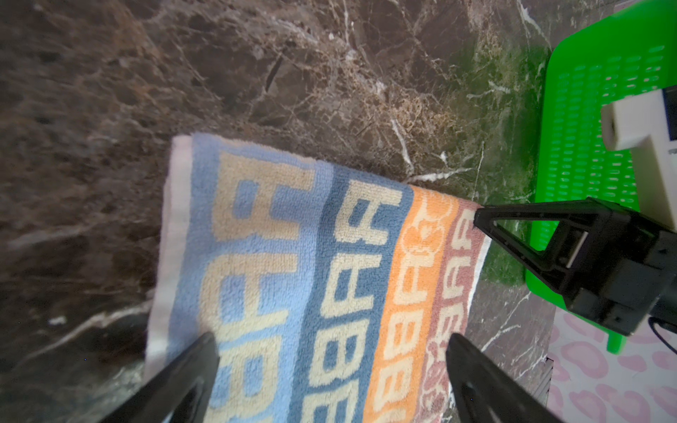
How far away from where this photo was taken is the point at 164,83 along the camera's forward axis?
0.285 ft

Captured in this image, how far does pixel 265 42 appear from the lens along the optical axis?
10.4 centimetres

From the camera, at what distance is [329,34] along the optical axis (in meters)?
0.120

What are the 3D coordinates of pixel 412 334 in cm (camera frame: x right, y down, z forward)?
(6.6, 9.2, 18.9)

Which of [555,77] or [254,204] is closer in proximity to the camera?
[254,204]

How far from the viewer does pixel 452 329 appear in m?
0.226

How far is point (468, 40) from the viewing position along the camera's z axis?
0.186 metres

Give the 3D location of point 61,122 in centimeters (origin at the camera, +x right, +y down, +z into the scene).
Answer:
(-8.4, -2.6, 7.4)

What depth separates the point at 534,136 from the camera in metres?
0.288

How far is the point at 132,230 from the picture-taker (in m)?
0.088

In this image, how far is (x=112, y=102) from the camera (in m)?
0.080

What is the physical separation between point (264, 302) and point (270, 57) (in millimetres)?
105

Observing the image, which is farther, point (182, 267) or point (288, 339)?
point (288, 339)

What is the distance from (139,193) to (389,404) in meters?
0.212

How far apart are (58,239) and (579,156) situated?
0.395 metres

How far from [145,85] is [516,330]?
1.641 ft

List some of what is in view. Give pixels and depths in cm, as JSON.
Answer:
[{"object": "striped towel", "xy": [293, 274], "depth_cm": 11.8}]

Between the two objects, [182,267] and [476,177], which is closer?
[182,267]
